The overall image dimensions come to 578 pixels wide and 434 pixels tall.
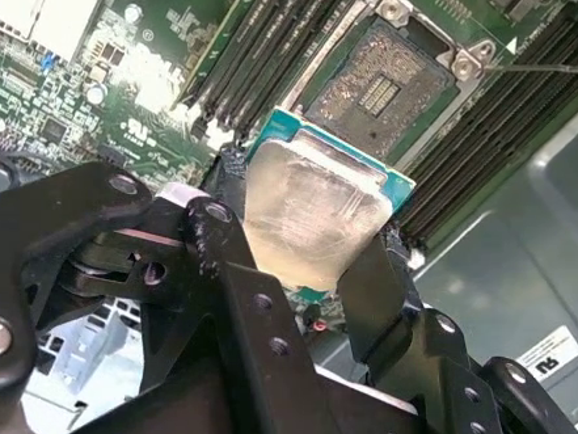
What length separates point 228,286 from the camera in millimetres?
86

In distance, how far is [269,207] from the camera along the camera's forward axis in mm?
145

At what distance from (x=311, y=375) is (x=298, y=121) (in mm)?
77

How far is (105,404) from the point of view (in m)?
0.272

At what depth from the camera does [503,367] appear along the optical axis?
0.111 m

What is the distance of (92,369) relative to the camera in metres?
0.267

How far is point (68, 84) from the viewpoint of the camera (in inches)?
10.45

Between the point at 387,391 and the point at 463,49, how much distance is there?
0.198 metres

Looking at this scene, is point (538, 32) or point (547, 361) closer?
point (547, 361)

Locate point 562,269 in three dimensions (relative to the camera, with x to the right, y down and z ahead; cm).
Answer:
(12.2, 2.4, 23.5)

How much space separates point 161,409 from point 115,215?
42 millimetres

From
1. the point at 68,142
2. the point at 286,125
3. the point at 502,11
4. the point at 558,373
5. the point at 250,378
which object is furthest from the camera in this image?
the point at 68,142

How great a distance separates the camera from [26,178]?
30.0 centimetres

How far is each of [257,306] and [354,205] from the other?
67 millimetres

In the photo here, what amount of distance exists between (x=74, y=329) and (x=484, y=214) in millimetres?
250

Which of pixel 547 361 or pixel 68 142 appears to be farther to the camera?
pixel 68 142

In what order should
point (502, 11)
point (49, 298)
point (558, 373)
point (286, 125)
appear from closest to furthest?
point (49, 298) < point (286, 125) < point (558, 373) < point (502, 11)

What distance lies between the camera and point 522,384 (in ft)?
0.355

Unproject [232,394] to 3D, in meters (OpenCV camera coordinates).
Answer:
(-0.008, 0.025, 0.072)

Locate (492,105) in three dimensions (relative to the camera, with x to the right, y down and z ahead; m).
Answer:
(0.103, -0.056, 0.270)

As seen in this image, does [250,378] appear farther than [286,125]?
No

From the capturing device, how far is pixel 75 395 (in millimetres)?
272

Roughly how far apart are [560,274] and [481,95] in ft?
0.322
